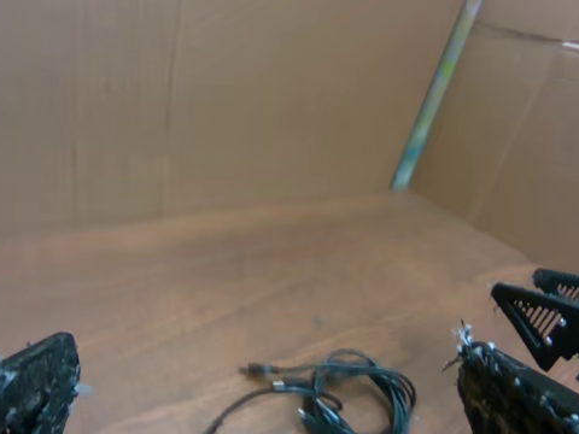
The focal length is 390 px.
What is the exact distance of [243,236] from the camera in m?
0.734

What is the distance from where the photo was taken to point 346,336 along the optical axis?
56.0 centimetres

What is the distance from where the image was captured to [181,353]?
469 millimetres

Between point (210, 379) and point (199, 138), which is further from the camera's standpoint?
point (199, 138)

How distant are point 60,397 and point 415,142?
1.132 m

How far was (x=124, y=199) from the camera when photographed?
67.5 centimetres

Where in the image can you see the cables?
(335, 388)

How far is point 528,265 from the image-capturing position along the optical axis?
0.893 metres

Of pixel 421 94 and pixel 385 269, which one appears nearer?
pixel 385 269

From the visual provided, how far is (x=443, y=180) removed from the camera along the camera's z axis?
1.085m

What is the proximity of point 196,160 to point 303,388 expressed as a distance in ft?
1.463

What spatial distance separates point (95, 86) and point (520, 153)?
891 millimetres

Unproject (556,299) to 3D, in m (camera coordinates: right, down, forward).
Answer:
(0.229, 0.071, 0.342)

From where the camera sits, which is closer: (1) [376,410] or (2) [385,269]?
(1) [376,410]

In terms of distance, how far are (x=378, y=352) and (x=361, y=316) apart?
71 mm

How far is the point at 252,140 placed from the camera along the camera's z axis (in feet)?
2.549

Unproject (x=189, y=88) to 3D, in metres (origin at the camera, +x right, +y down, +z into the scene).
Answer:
(-0.168, -0.216, 0.651)

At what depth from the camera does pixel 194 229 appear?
71.8cm
